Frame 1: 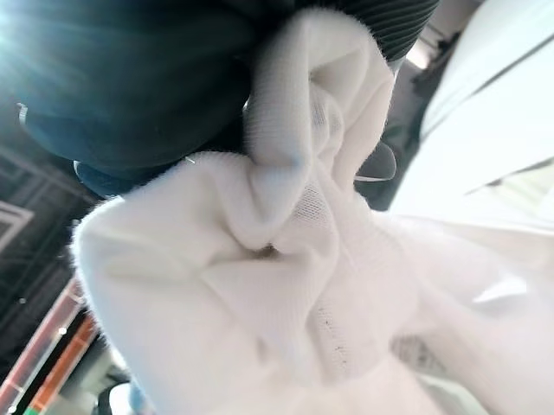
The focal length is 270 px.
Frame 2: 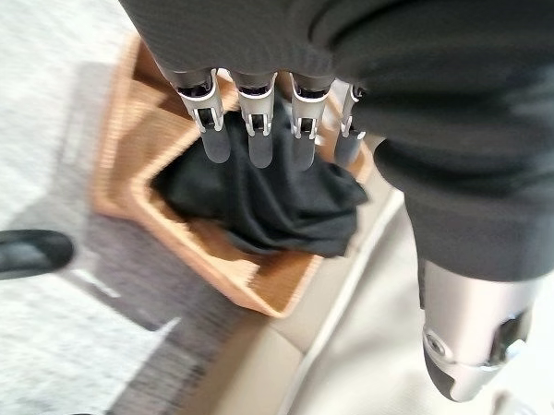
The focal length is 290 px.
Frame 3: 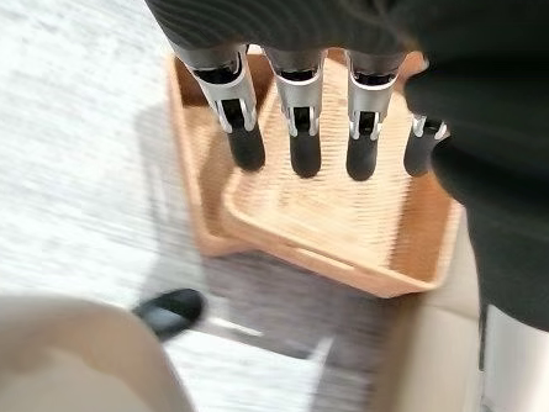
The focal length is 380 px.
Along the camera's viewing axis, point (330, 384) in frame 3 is 636 millimeters out.
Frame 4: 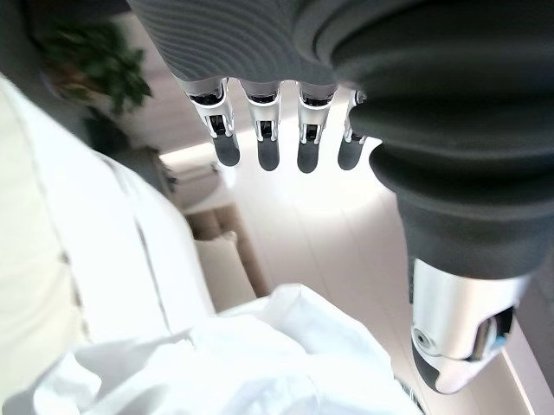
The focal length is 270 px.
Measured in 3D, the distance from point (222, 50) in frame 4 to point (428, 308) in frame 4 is 98 millimeters.
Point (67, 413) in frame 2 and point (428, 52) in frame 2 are 667 millimeters apart.
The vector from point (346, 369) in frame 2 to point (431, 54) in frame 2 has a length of 469 millimeters.
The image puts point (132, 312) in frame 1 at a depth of 67 millimeters.
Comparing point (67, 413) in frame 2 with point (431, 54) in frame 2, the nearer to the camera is point (431, 54) in frame 2.
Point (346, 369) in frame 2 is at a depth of 425 millimeters.
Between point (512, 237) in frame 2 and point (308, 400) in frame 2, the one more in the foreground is point (512, 237) in frame 2.
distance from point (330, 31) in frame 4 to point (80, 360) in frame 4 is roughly 207 millimeters
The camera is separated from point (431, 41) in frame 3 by 61 millimeters.
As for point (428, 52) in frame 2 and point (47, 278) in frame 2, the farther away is point (47, 278) in frame 2.
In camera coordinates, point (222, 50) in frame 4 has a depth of 75 millimeters.
